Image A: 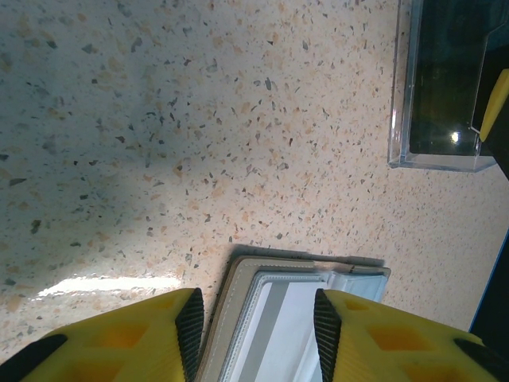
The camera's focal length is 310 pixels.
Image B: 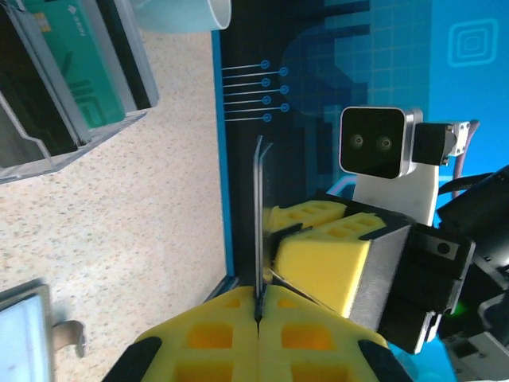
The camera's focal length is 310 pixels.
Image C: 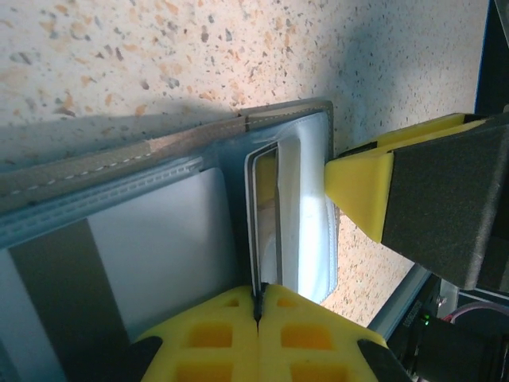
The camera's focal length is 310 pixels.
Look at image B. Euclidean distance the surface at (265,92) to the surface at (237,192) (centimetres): 22.6
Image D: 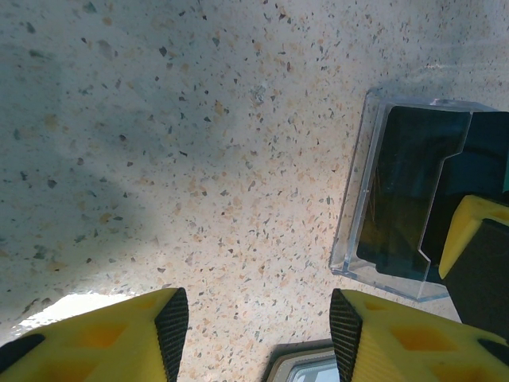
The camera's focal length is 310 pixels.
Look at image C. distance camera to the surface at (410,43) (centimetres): 21.8
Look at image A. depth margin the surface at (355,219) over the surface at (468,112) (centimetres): 3.2
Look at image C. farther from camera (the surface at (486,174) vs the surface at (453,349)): surface at (453,349)
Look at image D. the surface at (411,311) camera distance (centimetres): 7.3
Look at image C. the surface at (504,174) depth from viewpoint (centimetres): 9.7
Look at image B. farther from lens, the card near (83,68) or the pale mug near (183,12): pale mug
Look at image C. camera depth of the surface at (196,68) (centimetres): 9.2
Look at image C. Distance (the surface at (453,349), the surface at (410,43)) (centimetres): 27.1
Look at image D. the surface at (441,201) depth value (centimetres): 14.9
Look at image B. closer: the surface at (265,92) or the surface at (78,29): surface at (78,29)
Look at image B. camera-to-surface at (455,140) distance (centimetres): 16.7
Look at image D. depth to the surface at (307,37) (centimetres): 13.1
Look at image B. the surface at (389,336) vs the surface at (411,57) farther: surface at (411,57)
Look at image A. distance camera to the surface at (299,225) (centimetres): 16.7
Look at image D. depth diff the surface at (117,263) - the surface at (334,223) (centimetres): -7.2
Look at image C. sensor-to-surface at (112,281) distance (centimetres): 6.3
